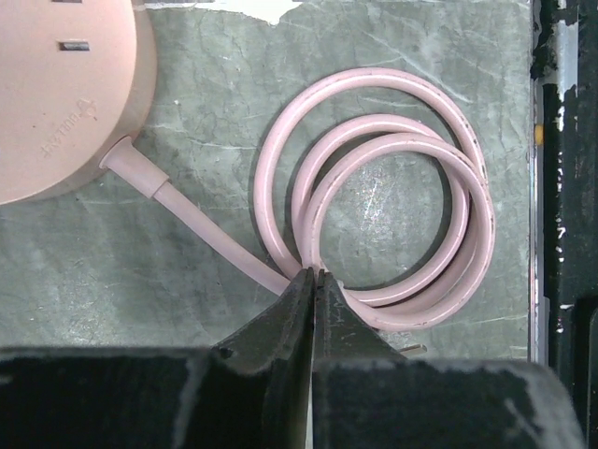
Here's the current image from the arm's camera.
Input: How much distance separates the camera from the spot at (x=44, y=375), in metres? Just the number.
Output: 0.035
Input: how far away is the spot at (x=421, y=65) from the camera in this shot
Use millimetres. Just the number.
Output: 164
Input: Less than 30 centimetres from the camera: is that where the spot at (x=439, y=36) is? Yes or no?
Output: Yes
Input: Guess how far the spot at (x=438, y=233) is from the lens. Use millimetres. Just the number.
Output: 178
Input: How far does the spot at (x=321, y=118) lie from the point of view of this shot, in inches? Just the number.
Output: 6.4
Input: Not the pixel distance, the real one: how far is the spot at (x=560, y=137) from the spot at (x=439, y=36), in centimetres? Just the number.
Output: 7.6
